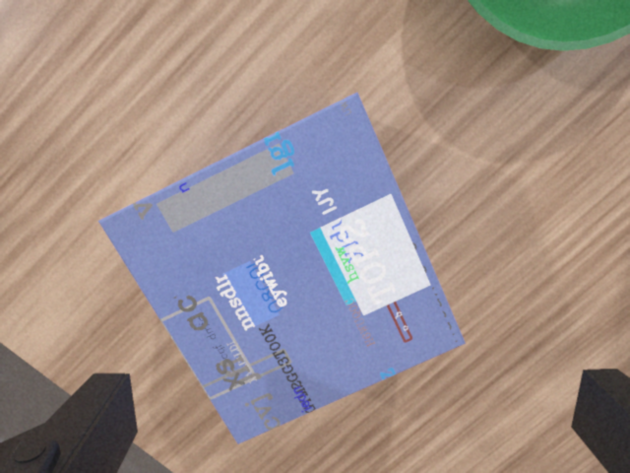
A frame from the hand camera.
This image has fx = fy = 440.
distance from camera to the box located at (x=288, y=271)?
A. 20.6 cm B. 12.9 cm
B

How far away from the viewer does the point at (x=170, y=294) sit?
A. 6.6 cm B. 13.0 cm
B

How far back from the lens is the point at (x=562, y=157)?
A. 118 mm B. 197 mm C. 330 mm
B

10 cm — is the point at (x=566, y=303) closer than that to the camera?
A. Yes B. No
B

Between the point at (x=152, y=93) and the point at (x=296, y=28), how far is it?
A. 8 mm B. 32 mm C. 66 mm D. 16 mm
C

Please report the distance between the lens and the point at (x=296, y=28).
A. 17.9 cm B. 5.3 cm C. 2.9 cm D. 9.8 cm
A

